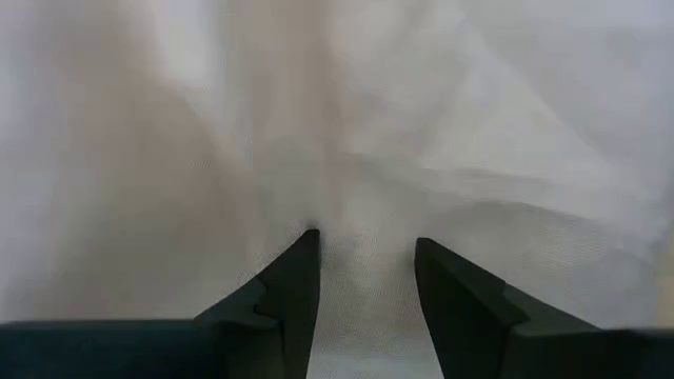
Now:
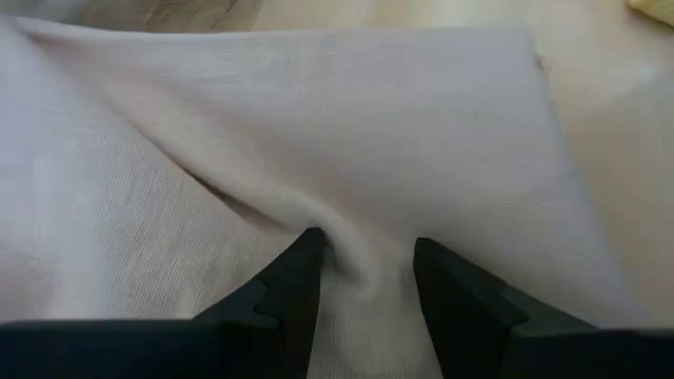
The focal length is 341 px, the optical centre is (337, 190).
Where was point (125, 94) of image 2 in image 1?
out of view
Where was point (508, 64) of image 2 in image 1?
out of view
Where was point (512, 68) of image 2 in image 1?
out of view
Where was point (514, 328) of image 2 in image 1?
on the gripper
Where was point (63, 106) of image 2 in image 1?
out of view
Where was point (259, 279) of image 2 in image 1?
on the gripper
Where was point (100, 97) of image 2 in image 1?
out of view
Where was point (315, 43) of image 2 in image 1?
out of view
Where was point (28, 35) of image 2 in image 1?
out of view
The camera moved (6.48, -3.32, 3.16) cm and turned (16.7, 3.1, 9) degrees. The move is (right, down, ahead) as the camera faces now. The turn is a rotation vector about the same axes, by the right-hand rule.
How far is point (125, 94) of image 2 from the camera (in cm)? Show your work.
Same point in image 1: out of view, so can't triangulate
Estimated depth ~ 12.4 cm
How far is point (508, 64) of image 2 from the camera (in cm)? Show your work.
Same point in image 1: out of view, so can't triangulate
Estimated depth ~ 14.8 cm
